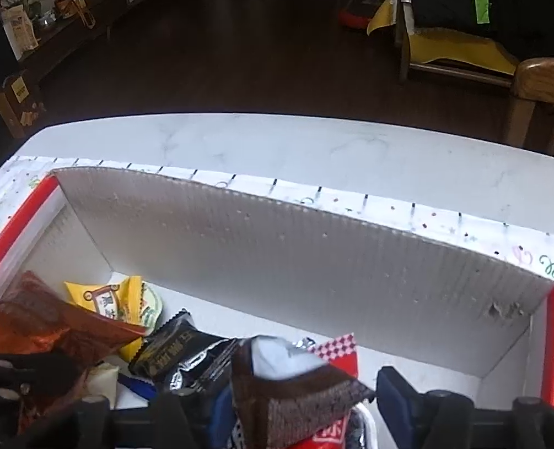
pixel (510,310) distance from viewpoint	16 centimeters
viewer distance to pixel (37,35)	206 centimeters
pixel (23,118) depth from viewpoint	188 centimeters
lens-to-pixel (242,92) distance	182 centimeters
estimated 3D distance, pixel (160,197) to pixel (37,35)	265 centimeters
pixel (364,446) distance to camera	19 centimeters
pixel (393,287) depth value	19 centimeters
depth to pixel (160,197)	21 centimeters
